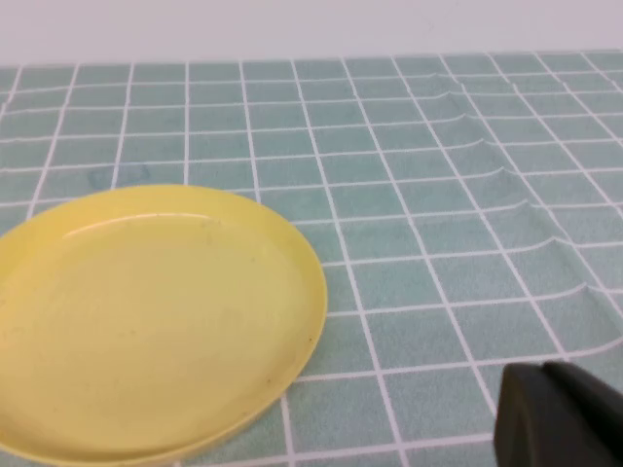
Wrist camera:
Looking through the camera, point (213, 259) is about 13 in away.
The distance between the lens and point (561, 377) is 4 in.
Comparing point (93, 48) with point (474, 326), the nearer to the camera is point (474, 326).
Between point (29, 311) and point (618, 428), the one that comes first in depth is point (618, 428).
From where the picture was taken, point (427, 383) is about 11 in away.
